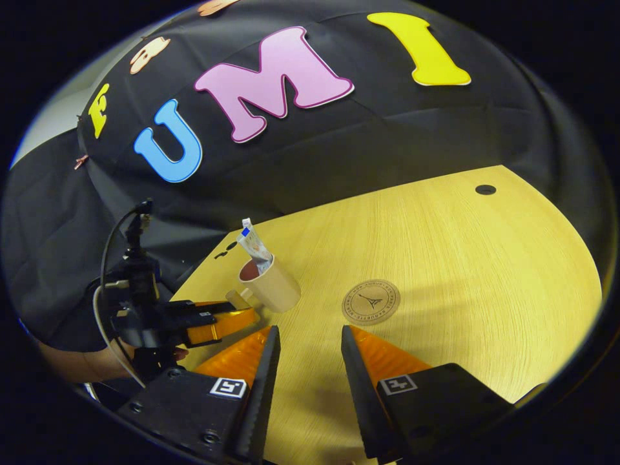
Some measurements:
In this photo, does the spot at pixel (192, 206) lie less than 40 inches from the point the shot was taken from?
Yes
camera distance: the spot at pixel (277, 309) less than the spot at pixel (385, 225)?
Yes
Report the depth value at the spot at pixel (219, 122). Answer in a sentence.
The distance from the camera to the spot at pixel (219, 122) is 18.6 inches.
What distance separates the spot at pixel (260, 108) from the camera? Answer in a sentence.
The spot at pixel (260, 108) appears at a camera distance of 17.2 inches.
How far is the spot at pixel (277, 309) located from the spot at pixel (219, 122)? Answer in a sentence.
The Euclidean distance from the spot at pixel (277, 309) to the spot at pixel (219, 122) measures 22.4 inches.
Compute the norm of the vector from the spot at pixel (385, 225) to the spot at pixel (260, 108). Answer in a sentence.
In the real scene, the spot at pixel (385, 225) and the spot at pixel (260, 108) are separated by 17.9 inches, point to point.
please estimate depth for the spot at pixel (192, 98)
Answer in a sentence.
The spot at pixel (192, 98) is at a depth of 16.1 inches.
